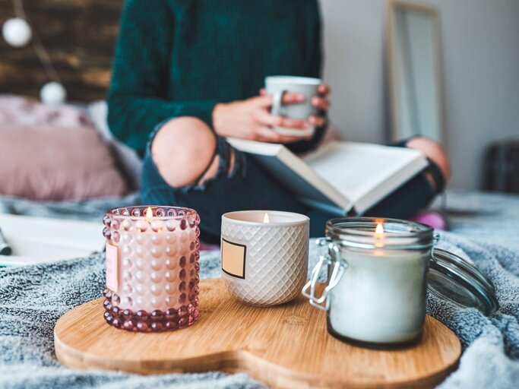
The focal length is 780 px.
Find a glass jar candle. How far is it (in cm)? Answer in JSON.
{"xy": [375, 279], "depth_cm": 63.0}
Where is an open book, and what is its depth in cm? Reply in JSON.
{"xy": [338, 172], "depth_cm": 115.1}
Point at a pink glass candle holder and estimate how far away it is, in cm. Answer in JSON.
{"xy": [151, 268], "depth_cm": 66.2}
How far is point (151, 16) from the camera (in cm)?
122.1
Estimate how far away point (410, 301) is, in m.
0.638
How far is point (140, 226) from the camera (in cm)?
66.3
